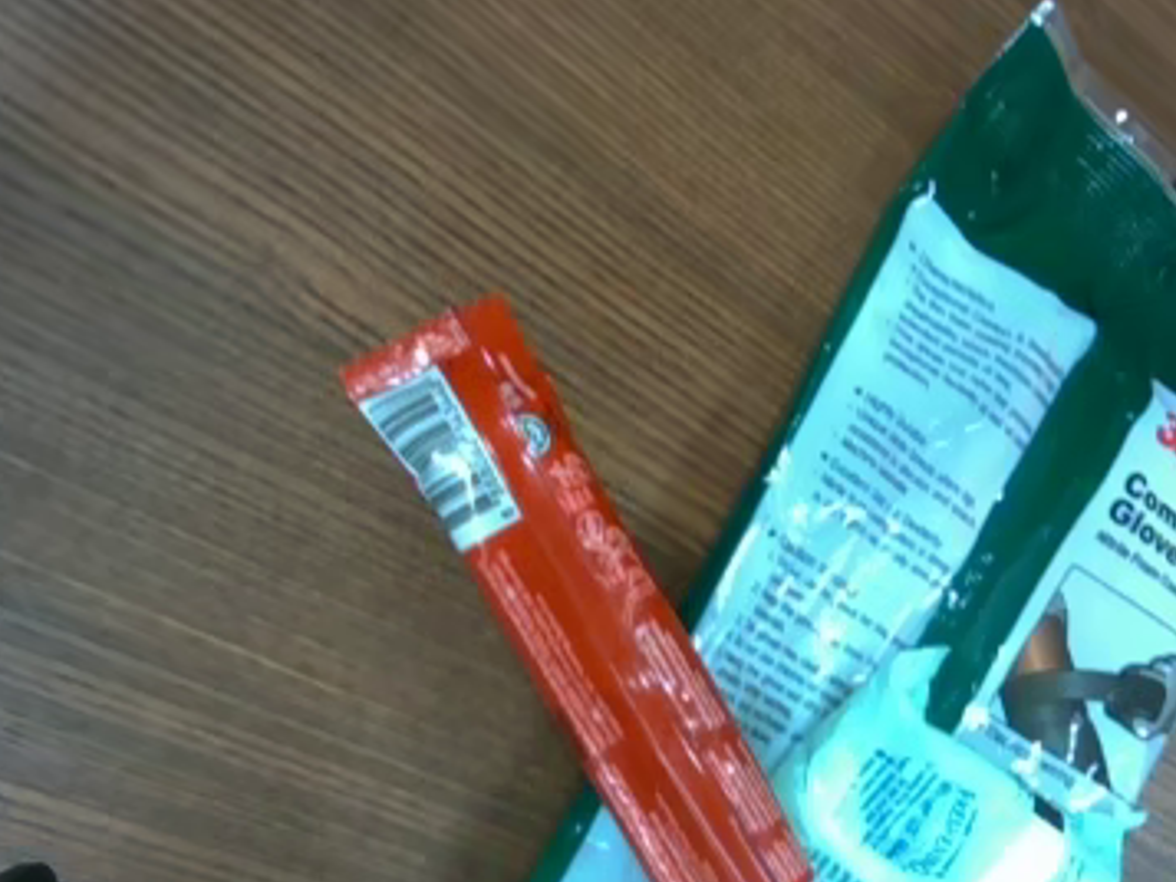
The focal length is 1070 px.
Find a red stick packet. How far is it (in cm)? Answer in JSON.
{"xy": [456, 396], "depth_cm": 19.2}
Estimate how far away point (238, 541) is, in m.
0.187
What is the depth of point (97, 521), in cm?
17.9
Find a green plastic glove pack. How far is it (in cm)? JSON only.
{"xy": [989, 557], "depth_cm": 23.0}
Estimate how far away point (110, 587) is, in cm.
18.0
